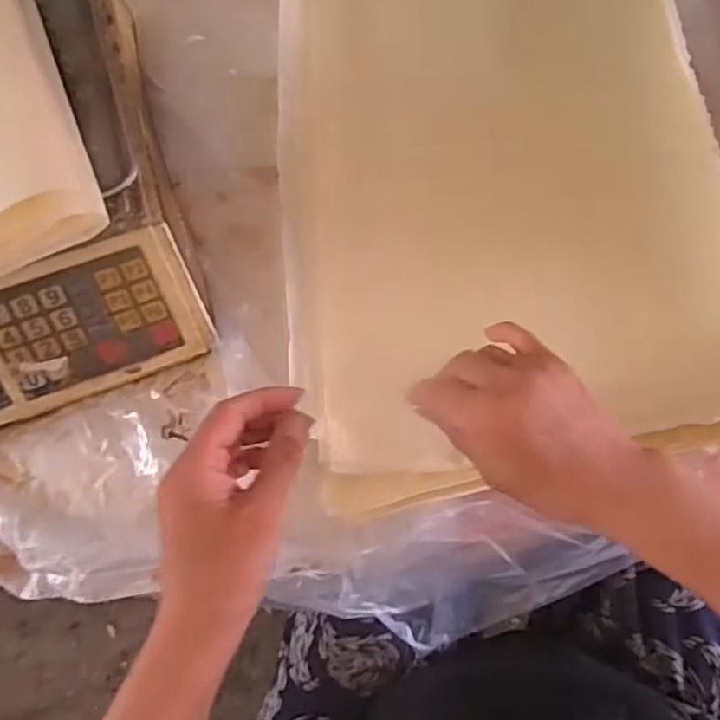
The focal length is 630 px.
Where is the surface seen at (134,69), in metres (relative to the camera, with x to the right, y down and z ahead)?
(-0.170, -0.231, 0.489)

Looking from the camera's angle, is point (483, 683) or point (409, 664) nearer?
point (483, 683)

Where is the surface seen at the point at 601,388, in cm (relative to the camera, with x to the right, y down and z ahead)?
(18.3, 1.8, 45.1)

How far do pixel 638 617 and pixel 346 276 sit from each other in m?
0.330

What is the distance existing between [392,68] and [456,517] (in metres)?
0.369

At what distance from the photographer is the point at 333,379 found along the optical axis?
455 mm

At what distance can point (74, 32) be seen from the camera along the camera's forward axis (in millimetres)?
460

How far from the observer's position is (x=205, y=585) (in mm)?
325

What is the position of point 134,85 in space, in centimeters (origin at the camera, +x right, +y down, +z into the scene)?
(-16.4, -21.2, 47.7)

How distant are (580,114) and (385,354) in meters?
0.259

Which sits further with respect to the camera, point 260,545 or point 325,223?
point 325,223

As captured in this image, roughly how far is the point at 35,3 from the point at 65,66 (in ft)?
0.213

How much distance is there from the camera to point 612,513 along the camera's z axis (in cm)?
31.7

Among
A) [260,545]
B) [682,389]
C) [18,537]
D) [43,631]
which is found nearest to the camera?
[260,545]

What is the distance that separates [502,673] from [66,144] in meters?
0.422

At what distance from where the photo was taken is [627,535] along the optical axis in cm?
31.7

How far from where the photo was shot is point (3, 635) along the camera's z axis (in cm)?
95.6

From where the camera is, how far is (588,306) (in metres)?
0.468

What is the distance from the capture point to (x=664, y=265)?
1.451 feet

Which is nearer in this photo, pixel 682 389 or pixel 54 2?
pixel 682 389

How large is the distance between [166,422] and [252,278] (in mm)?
117

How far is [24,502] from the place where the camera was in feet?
1.571

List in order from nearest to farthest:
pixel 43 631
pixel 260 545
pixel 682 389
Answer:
pixel 260 545 → pixel 682 389 → pixel 43 631
